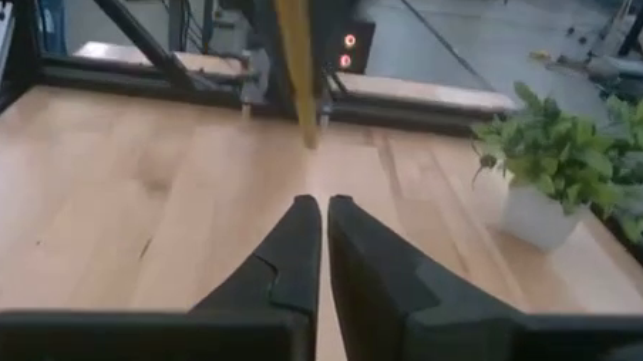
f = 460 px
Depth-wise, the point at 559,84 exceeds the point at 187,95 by 313.9 centimetres.
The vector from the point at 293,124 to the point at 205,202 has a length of 20.9 centimetres.
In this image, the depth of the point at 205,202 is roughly 45.5 centimetres.
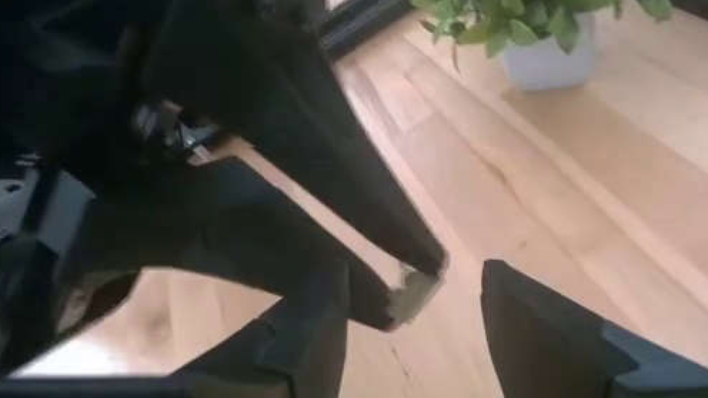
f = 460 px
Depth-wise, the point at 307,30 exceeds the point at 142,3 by 2.1 centimetres.
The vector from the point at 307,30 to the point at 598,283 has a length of 22.2 centimetres.
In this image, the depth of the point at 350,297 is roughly 11.5 centimetres.
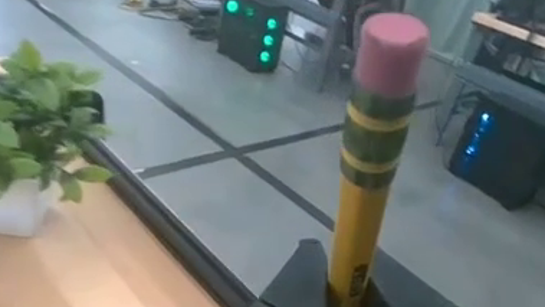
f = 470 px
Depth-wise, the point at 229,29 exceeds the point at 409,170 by 98.2 centimetres.
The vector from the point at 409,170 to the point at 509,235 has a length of 64.6 centimetres.
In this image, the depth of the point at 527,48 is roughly 282.6 centimetres.
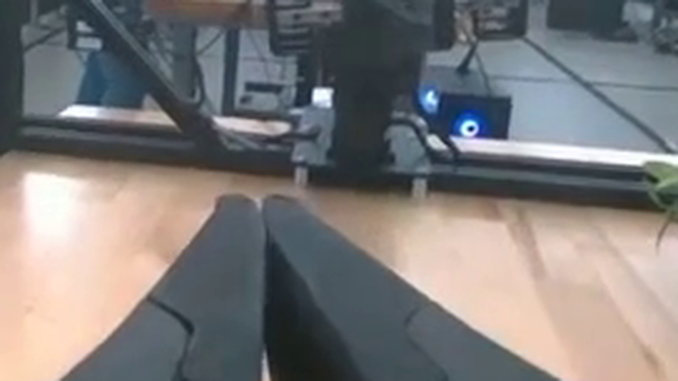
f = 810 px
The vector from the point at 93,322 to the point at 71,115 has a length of 44.3 centimetres.
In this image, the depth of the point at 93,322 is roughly 49.4 centimetres.
